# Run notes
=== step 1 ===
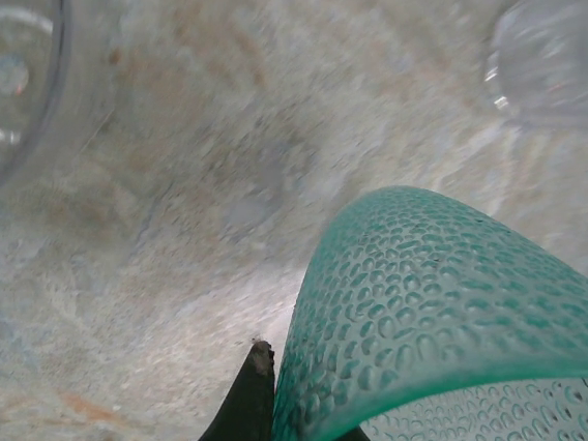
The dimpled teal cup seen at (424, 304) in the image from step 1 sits 71 millimetres from the camera.
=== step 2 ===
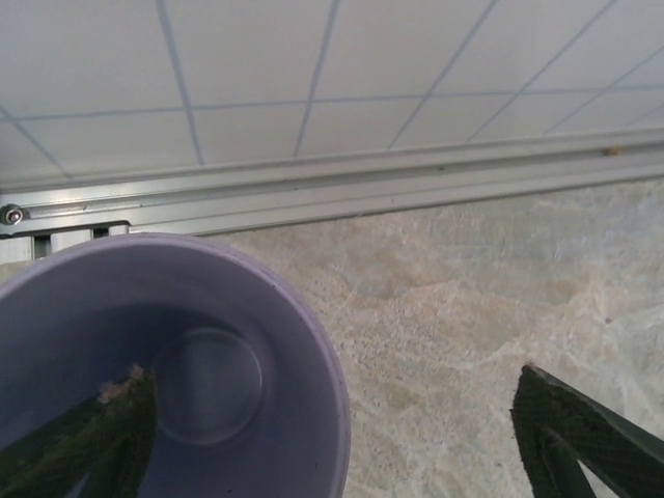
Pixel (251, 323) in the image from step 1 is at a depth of 180 millimetres.
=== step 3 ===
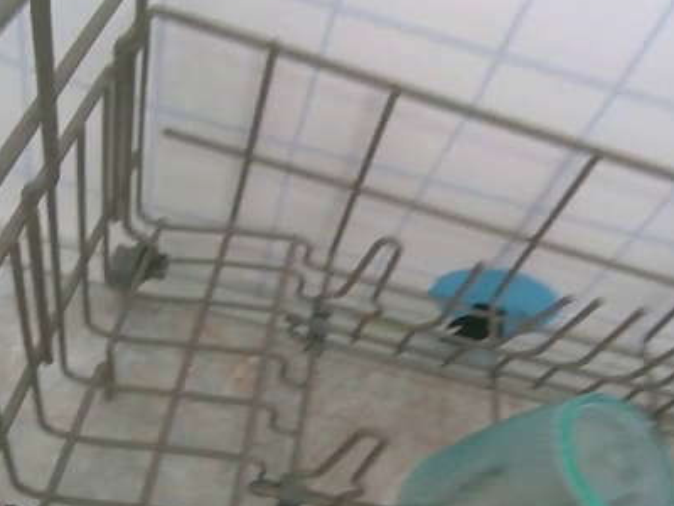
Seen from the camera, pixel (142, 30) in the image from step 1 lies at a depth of 150 millimetres.
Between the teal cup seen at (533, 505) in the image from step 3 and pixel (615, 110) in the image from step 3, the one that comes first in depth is the teal cup seen at (533, 505) in the image from step 3.
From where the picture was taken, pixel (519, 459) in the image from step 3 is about 241 millimetres away.
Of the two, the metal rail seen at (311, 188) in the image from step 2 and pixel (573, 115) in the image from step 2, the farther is pixel (573, 115) in the image from step 2.
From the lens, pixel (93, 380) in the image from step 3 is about 353 millimetres away.
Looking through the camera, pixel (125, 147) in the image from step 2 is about 221 millimetres away.
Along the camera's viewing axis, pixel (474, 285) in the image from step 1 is 72 millimetres out.
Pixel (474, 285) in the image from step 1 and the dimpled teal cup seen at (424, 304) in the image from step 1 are 10 millimetres apart.
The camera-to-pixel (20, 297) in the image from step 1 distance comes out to 156 millimetres.
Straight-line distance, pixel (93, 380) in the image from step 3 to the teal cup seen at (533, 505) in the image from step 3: 237 millimetres.
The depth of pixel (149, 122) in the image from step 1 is 156 millimetres.
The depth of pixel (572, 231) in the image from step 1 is 210 millimetres.
